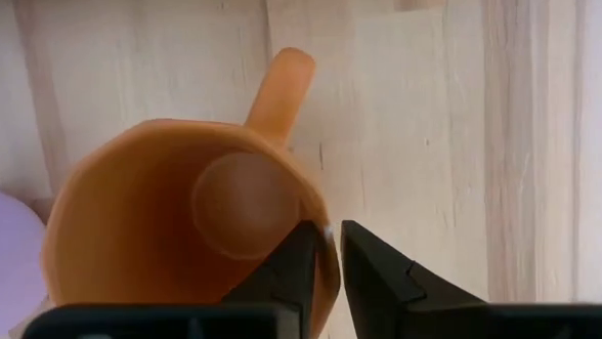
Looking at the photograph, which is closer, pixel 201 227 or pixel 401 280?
pixel 401 280

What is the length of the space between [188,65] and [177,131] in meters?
0.10

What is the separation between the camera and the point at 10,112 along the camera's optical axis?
19.0cm

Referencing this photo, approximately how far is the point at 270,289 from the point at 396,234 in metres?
0.15

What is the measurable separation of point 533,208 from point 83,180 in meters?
0.22

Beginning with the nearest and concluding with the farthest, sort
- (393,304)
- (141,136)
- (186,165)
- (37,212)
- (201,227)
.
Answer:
(393,304) < (141,136) < (186,165) < (201,227) < (37,212)

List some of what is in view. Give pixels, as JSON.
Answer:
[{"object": "handle", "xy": [282, 82]}]

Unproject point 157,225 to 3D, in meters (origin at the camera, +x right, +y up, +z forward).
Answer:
(-0.063, -0.025, 0.144)

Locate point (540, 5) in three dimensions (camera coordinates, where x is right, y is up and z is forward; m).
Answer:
(0.128, 0.088, 0.179)

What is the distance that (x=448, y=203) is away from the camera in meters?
0.19

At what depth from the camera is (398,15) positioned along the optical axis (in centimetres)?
18.1

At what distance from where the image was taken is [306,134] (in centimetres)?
18.8

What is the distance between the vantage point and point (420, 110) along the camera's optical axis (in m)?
0.19

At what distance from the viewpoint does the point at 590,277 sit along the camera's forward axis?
194 millimetres

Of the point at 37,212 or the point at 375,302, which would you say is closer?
the point at 375,302

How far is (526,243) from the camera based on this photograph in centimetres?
19.3

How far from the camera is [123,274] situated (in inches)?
4.73

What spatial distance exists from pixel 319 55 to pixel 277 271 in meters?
0.14
